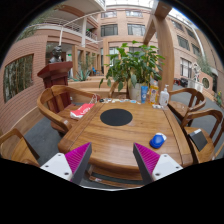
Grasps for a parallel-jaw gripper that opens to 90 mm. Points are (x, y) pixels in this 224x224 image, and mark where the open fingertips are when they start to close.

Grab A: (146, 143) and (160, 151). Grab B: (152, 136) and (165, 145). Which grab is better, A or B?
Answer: B

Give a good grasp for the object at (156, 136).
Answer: [[151, 138], [165, 143]]

